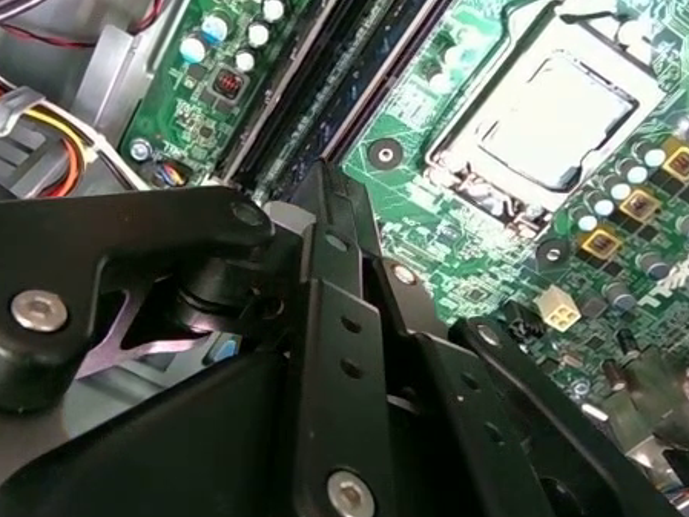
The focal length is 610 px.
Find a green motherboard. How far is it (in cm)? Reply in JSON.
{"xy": [206, 88], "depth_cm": 20.1}
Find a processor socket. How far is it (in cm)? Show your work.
Position in the image: (560, 95)
Opposite edges: (460, 195), (603, 35)
Size in pixels = √((603 - 460)² + (195 - 35)²) = 215 px
Real size ≈ 6.6 cm
Distance = focal length × real size / size in pixels = 610 × 6.6 / 215 = 18.7 cm
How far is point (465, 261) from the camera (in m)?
0.23
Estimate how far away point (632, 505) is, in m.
0.09
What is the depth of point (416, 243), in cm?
22.8
